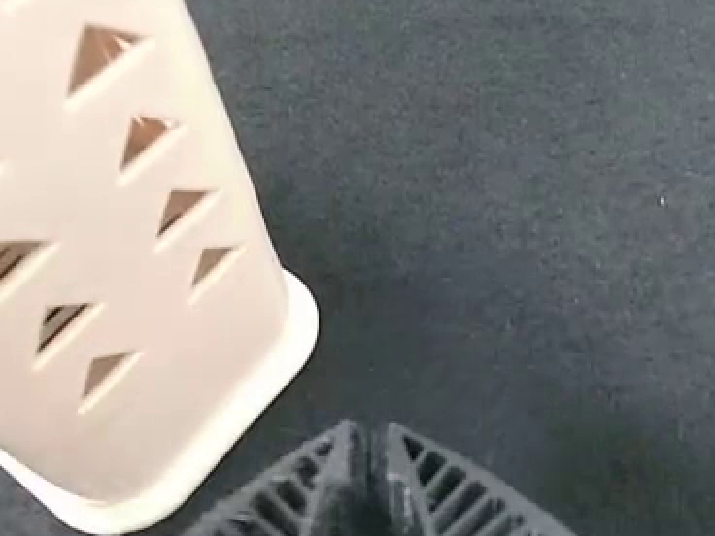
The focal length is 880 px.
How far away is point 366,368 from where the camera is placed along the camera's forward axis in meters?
0.190

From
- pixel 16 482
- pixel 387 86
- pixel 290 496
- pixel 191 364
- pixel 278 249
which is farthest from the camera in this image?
pixel 387 86

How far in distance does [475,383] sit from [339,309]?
0.036 meters

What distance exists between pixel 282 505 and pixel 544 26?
171mm

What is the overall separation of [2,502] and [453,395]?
0.313 ft

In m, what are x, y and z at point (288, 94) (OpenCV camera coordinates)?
(-0.018, -0.046, 0.240)

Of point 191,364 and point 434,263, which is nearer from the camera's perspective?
point 191,364

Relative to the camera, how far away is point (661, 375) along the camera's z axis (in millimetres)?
179

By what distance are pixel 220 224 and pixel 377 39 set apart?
11.1 centimetres

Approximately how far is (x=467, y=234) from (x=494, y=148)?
2.7 centimetres

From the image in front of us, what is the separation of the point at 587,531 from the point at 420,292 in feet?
0.213

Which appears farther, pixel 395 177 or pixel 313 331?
pixel 395 177

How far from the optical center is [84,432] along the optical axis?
153 millimetres

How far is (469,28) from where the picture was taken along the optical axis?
0.244 meters

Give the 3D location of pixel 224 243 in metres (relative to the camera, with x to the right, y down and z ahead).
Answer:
(-0.023, -0.004, 0.158)

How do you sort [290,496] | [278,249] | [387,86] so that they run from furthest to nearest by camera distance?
[387,86], [278,249], [290,496]

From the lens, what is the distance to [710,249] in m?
0.194

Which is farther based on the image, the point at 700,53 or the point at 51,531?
the point at 700,53

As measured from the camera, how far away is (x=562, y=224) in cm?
20.4

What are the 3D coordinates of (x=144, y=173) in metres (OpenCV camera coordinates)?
(-0.031, -0.014, 0.135)

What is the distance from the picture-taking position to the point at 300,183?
0.222m

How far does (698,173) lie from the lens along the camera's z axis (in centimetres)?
20.6

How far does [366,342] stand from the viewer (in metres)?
0.194
